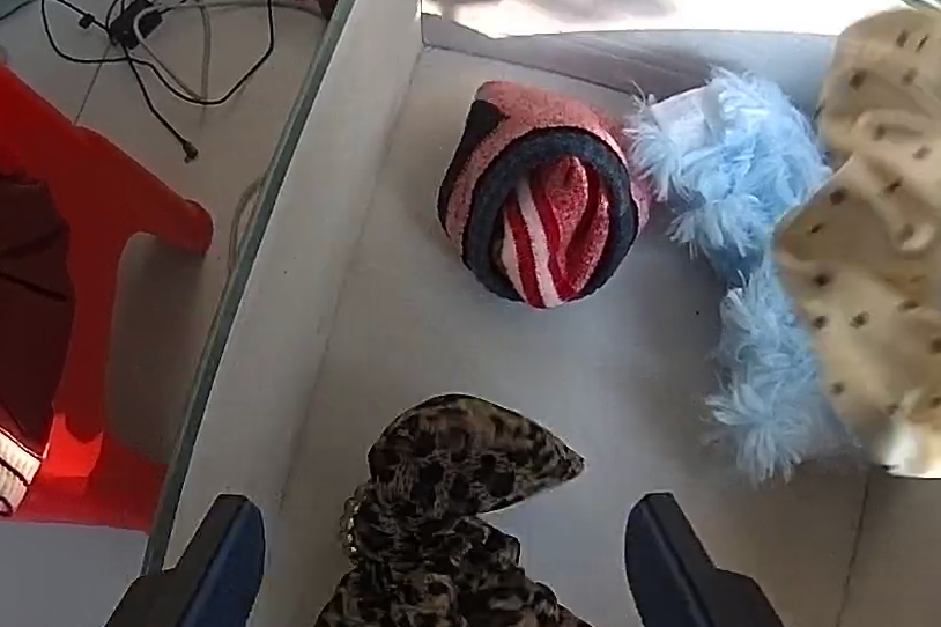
The estimated width of the striped sock roll is 62 mm.
The camera sees the leopard-print scarf at a depth of 180 mm.
From where the picture was taken, the striped sock roll is about 202 mm away.
A straight line from the striped sock roll at (545, 193) to the leopard-print scarf at (450, 569) would be 108 mm long.
